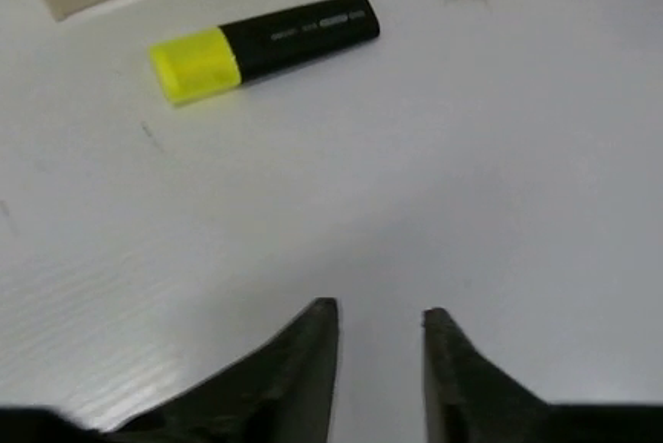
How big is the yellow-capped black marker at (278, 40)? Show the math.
Physical size ≈ 10.3 cm
Endpoints: (160, 77), (372, 12)
Size in the image = √((372 − 160)² + (77 − 12)²) = 222 px
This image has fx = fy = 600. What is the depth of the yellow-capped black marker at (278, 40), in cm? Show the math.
Distance from the camera = focal length × physical size / size in the image = 600 × 10.3 / 222 = 27.8 cm
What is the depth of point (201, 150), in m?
0.265
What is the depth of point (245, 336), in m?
0.257
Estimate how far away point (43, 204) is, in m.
0.244
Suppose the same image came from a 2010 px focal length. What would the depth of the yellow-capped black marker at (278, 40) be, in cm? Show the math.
Distance from the camera = focal length × physical size / size in the image = 2010 × 10.3 / 222 = 93.3 cm
